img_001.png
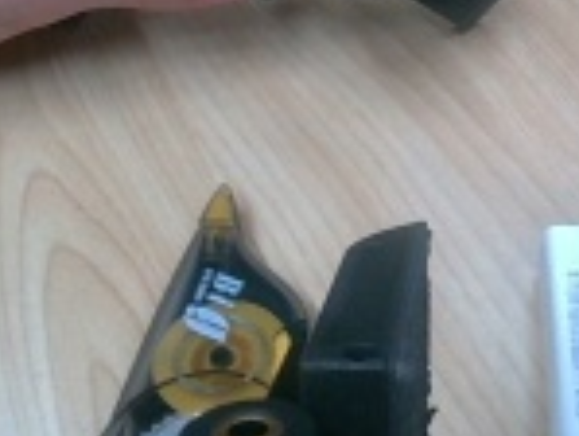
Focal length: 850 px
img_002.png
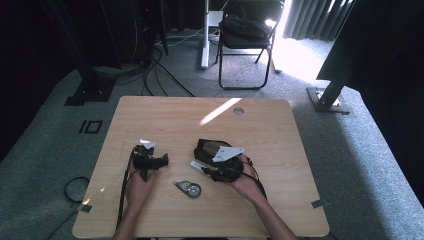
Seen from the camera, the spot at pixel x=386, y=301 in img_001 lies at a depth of 8.8 centimetres.
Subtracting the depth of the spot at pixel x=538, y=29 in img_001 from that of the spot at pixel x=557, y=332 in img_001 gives -9.0 centimetres.
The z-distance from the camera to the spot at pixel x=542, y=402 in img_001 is 19.2 centimetres.
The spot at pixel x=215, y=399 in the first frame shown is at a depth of 19.1 centimetres.
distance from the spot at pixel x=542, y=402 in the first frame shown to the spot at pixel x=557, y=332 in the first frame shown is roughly 2.1 centimetres
